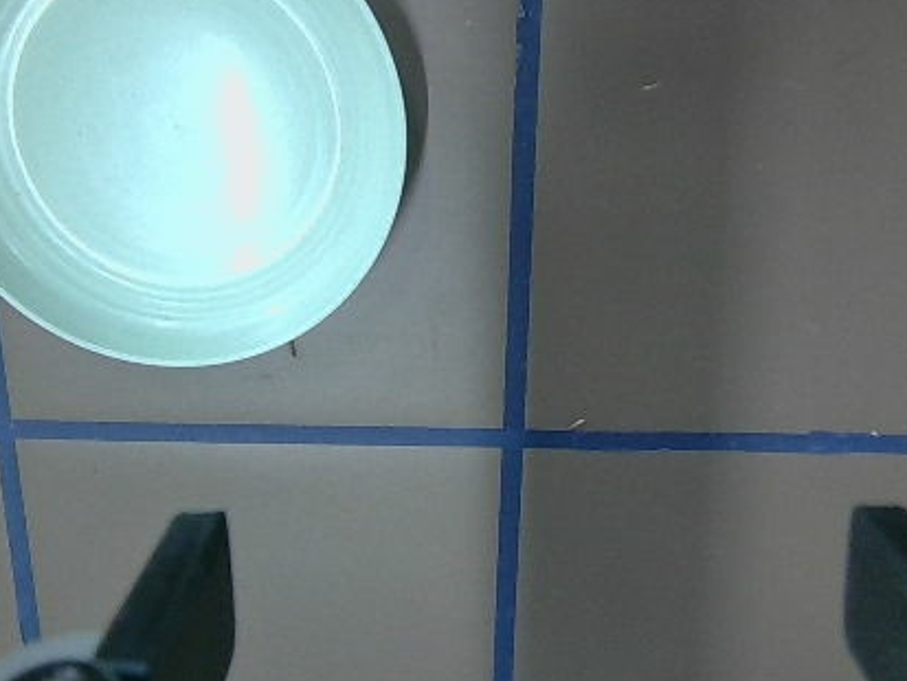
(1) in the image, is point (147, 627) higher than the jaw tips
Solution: no
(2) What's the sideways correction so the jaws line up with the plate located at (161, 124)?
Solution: left 14.2 cm
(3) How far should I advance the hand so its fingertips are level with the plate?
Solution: 27.7 cm
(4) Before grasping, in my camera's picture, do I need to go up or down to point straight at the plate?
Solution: up
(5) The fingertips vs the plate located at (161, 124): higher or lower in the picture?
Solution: lower
